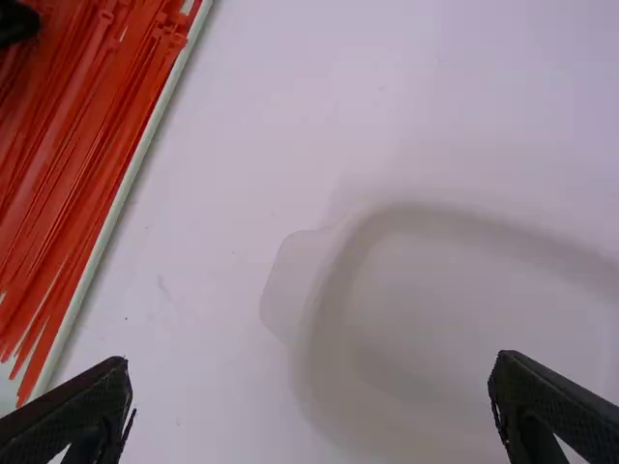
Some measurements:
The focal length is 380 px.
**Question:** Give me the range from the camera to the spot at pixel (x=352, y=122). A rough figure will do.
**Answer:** 26 centimetres

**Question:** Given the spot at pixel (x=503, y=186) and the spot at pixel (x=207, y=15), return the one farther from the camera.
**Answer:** the spot at pixel (x=207, y=15)

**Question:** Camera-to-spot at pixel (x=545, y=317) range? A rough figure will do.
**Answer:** 22 centimetres

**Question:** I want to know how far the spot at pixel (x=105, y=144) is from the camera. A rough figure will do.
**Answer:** 27 centimetres

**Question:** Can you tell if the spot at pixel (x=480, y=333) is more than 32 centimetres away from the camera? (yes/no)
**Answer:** no

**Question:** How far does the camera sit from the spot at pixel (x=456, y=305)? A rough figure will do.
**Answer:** 23 centimetres

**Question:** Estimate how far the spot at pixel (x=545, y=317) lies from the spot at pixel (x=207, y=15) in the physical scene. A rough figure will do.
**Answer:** 31 centimetres

